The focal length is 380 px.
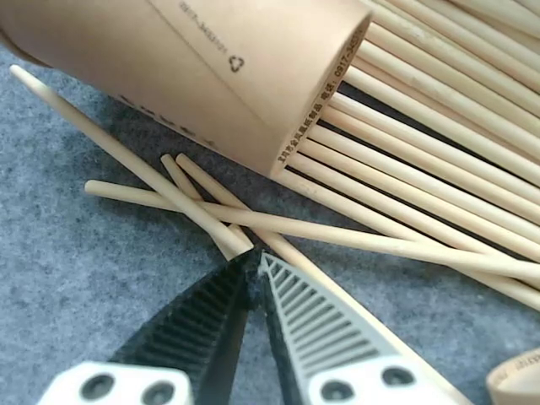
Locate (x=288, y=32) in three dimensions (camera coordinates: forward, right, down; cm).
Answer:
(8.4, 0.4, -3.8)

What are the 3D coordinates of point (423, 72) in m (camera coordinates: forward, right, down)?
(0.133, 0.053, -0.045)

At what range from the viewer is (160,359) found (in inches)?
3.20

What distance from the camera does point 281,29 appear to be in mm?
84

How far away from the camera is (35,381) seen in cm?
14.2

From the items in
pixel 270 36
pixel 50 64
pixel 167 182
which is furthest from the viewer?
pixel 167 182

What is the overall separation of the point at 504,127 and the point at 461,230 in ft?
0.122

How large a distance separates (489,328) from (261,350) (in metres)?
0.078

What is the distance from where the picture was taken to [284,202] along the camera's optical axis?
0.461ft

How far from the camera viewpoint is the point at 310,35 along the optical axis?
8.4 cm

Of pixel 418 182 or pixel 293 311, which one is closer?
pixel 293 311

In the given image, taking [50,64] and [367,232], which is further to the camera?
[367,232]

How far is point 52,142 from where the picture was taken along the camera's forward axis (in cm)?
15.1

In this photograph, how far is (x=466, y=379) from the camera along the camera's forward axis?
0.418 ft

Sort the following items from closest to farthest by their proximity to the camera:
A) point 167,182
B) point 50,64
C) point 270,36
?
point 270,36, point 50,64, point 167,182

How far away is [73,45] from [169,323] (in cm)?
7.5

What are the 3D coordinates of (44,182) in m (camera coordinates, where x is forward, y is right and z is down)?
(0.150, -0.088, -0.008)

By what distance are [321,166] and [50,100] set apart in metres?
0.104

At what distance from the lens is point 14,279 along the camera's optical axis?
0.147m

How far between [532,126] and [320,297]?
9.4 cm

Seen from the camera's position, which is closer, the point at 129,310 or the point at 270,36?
the point at 270,36

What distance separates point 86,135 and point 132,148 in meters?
0.020

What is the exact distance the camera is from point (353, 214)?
5.23 inches
